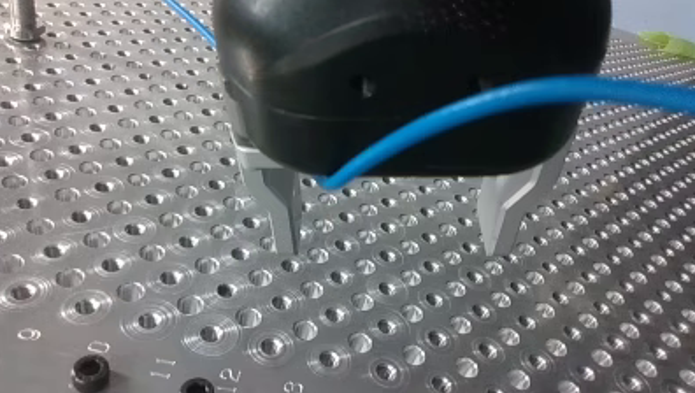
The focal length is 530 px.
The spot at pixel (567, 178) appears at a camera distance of 33.3 cm.
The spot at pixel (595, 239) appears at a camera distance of 28.4 cm.
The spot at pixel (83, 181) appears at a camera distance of 21.9 cm.
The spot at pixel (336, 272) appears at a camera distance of 21.3 cm.
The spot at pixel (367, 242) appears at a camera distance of 23.3 cm.
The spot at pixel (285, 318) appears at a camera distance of 18.8 cm.
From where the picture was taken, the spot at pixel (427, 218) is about 26.0 cm away.
